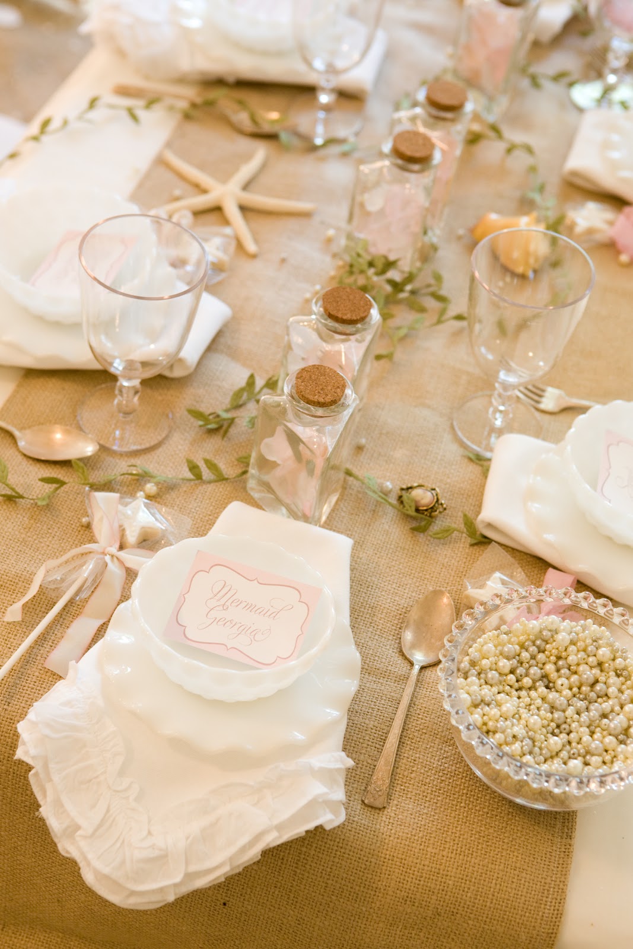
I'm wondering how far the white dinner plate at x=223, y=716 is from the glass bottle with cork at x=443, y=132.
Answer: The distance of the glass bottle with cork at x=443, y=132 from the white dinner plate at x=223, y=716 is about 0.604 m.
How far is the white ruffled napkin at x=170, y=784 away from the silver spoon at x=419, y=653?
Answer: Between the white ruffled napkin at x=170, y=784 and the silver spoon at x=419, y=653, the distance is 0.195 m.
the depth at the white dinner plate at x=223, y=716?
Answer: The white dinner plate at x=223, y=716 appears at a camera distance of 0.823 m.
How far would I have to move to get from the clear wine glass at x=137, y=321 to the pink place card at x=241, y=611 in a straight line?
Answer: From the clear wine glass at x=137, y=321 to the pink place card at x=241, y=611 it is 0.247 m.
